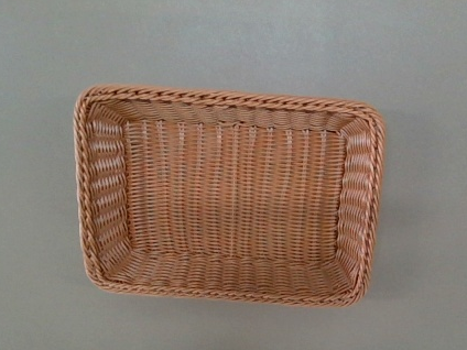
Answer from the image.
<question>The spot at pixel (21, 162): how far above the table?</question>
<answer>Approximately 0.000 meters</answer>
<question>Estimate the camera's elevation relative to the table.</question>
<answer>Approximately 0.542 meters</answer>
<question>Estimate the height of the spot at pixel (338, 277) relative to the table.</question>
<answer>Approximately 0.029 meters</answer>
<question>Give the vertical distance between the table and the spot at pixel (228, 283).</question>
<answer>Approximately 0.045 meters</answer>
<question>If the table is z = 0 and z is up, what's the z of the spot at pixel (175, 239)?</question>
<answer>Approximately 0.000 meters</answer>
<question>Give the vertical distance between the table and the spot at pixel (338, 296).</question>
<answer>Approximately 0.058 meters</answer>
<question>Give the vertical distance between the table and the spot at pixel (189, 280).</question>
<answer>Approximately 0.046 meters</answer>
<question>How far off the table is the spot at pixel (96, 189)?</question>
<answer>Approximately 0.053 meters</answer>
